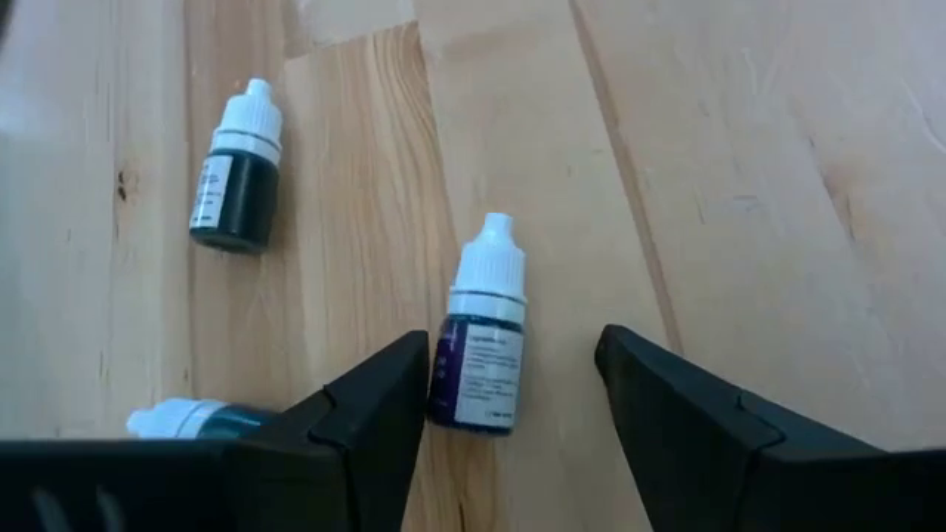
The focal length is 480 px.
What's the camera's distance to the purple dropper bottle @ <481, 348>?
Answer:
3.7 inches
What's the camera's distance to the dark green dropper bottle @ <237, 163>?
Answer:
4.3 inches
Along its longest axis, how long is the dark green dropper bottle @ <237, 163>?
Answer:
1.8 inches
